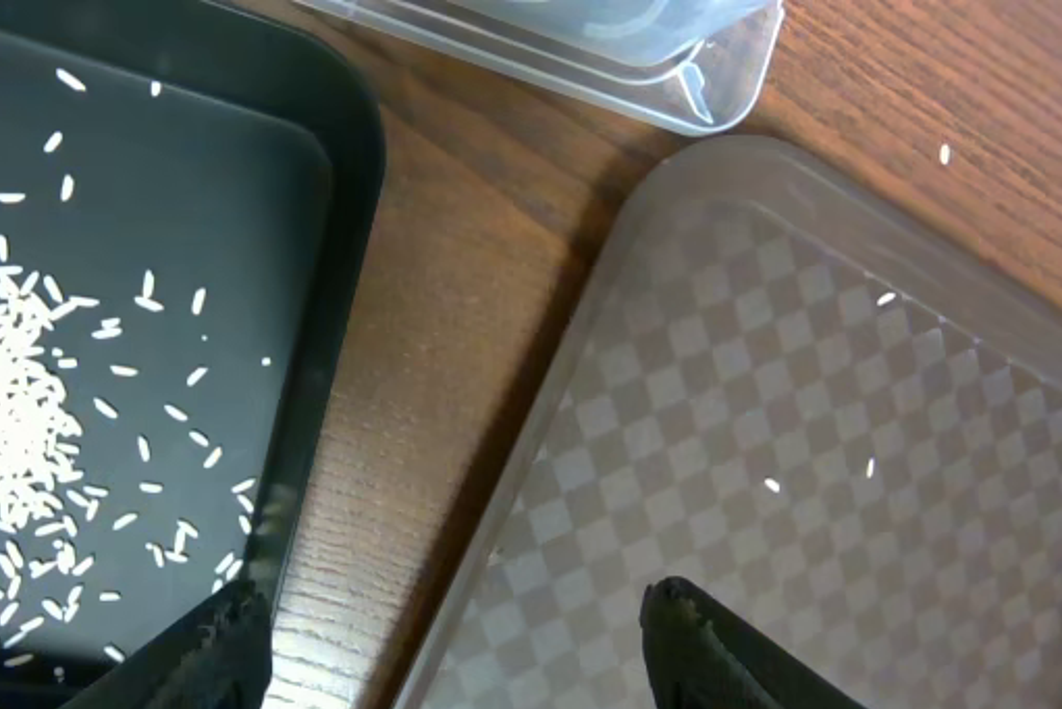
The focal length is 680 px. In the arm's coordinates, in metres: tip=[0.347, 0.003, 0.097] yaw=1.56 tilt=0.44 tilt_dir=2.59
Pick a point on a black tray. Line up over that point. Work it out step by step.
Black tray: at (227, 169)
Spot straight below the gripper: (363, 457)
Offset right in the image ≈ -0.037 m
Offset up in the image ≈ 0.080 m
Image right, in the arm's axes = (cos(yaw), sin(yaw)) = (cos(1.56), sin(1.56)) = (0.011, 1.000)
Image up, in the arm's axes = (-sin(yaw), cos(yaw)) = (-1.000, 0.011)
Move = offset right × image right + offset up × image up = -0.037 × (0.011, 1.000) + 0.080 × (-1.000, 0.011) = (-0.080, -0.036) m
Target = tip + move = (0.347, 0.003) + (-0.080, -0.036) = (0.267, -0.033) m
Distance to move = √((-0.080)² + (-0.036)²) = 0.088 m
Lined up to begin with (within 0.02 m)? 0.088 ≥ 0.02, so no
